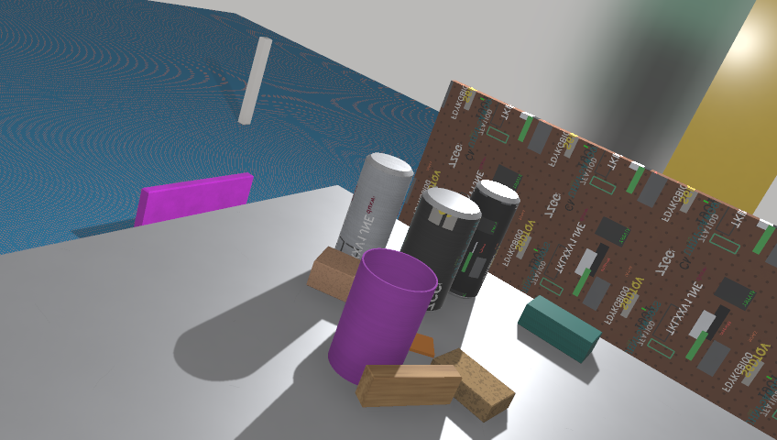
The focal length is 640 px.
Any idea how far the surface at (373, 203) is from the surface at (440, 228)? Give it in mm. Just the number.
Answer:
75
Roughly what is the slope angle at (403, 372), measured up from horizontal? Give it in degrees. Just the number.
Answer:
1
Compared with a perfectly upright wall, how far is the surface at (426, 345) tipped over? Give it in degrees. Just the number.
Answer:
90
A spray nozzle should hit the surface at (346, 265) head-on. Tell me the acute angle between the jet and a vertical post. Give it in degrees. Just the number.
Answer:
0
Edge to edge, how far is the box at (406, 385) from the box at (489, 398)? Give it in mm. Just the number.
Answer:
5
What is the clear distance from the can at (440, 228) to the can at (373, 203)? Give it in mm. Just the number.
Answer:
16
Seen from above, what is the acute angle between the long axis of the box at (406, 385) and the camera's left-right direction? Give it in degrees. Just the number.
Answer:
24
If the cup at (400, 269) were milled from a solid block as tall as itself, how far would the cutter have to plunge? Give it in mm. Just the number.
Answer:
91
